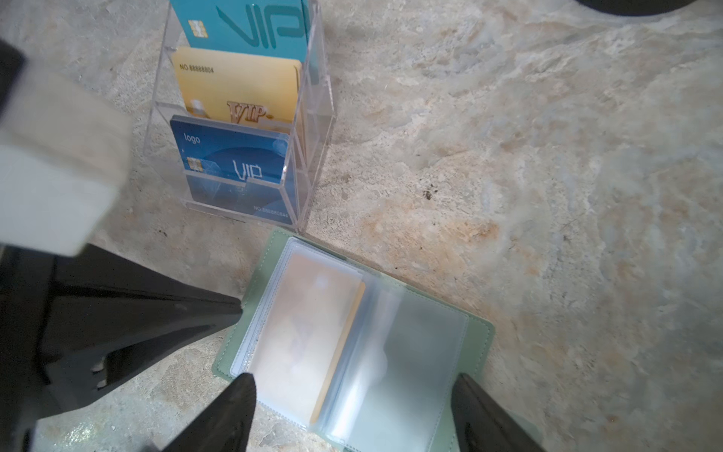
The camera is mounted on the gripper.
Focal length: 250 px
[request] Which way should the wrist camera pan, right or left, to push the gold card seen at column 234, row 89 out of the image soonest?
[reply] right
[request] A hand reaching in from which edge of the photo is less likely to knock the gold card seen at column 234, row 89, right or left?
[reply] right
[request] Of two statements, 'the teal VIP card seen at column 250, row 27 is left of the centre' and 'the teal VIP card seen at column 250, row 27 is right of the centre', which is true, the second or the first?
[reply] the first
